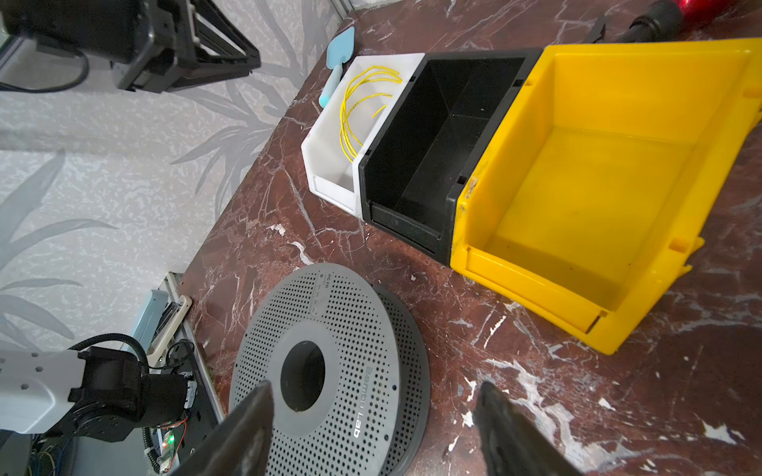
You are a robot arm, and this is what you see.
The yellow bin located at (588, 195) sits 24.5 centimeters from the gripper's fingertips.
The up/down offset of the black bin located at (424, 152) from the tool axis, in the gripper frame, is 2.9 centimeters up.
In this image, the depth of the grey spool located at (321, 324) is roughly 25.3 centimeters.
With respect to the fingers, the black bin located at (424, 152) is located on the right.
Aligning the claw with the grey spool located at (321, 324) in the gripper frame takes 4.4 centimeters left and 9.3 centimeters down.
